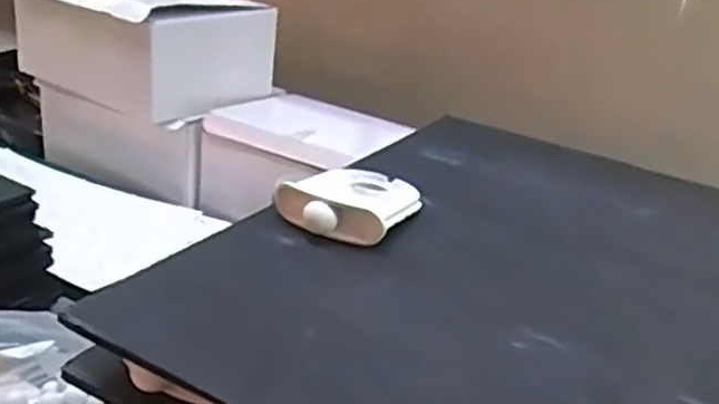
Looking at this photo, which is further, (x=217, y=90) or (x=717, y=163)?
(x=717, y=163)

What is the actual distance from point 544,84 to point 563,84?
35mm

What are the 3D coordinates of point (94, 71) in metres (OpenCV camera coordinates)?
(-0.307, -0.150, 0.869)

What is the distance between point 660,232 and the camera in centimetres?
41.1

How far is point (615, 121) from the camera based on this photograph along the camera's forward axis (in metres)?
1.375

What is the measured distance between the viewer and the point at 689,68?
1.382 metres

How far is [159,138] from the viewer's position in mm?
869

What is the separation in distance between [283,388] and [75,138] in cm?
79.2

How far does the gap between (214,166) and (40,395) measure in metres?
0.386

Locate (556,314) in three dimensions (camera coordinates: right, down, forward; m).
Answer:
(0.083, 0.047, 0.318)

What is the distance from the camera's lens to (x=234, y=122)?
2.785ft

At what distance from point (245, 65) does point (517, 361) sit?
651 millimetres

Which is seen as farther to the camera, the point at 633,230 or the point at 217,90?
the point at 217,90

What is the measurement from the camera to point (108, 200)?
92.8 cm

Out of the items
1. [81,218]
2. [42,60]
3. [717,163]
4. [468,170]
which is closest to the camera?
[468,170]

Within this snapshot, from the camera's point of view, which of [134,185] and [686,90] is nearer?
[134,185]

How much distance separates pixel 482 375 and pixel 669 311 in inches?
4.24

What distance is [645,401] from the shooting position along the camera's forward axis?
268 mm

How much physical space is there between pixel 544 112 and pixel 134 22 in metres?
0.888

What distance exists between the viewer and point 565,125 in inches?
55.45

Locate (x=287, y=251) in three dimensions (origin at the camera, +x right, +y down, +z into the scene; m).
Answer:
(-0.033, 0.023, 0.342)

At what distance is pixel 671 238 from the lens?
404 mm

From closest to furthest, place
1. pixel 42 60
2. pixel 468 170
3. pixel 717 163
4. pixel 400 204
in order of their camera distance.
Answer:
pixel 400 204
pixel 468 170
pixel 42 60
pixel 717 163
